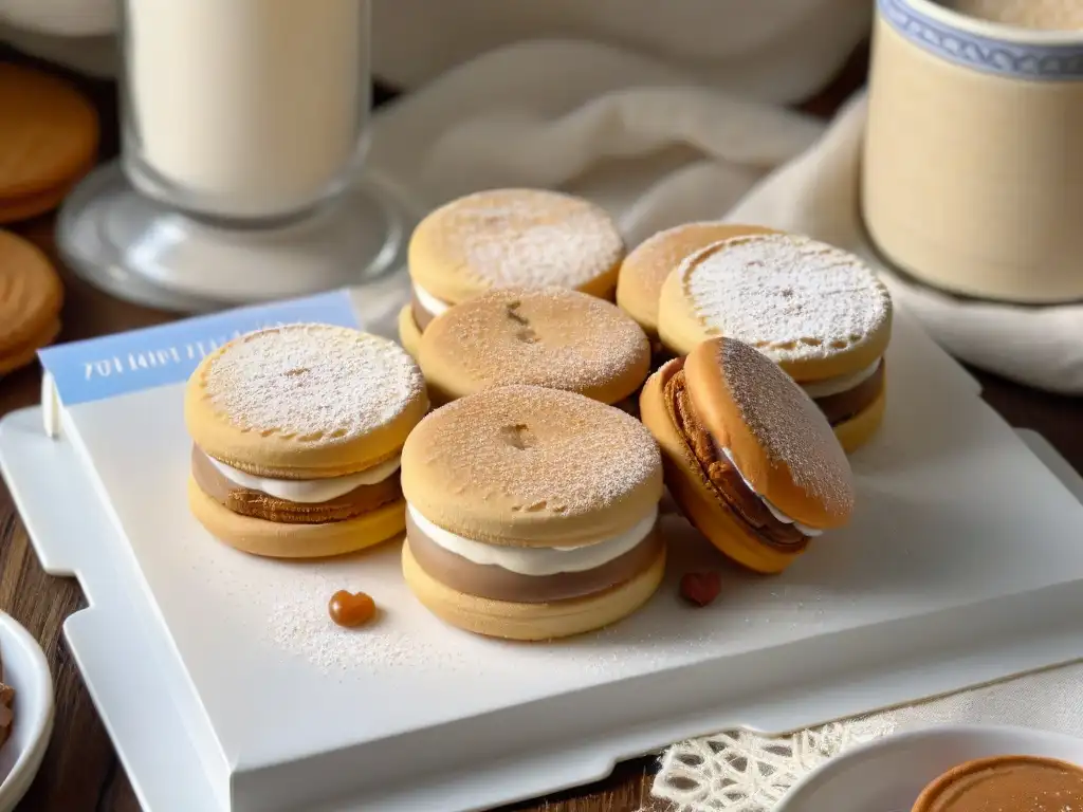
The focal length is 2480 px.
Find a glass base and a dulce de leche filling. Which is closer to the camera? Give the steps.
Glass base: at (225, 254), depth ≈ 73.7 cm
Dulce de leche filling: at (521, 582), depth ≈ 56.3 cm
Comparison: 56.3 < 73.7
Answer: dulce de leche filling
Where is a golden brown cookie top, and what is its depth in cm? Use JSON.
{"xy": [532, 467], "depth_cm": 56.7}
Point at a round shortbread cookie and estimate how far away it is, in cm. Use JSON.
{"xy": [531, 613], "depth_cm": 56.4}
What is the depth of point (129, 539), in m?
0.60
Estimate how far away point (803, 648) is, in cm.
57.9
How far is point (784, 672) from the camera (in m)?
0.58
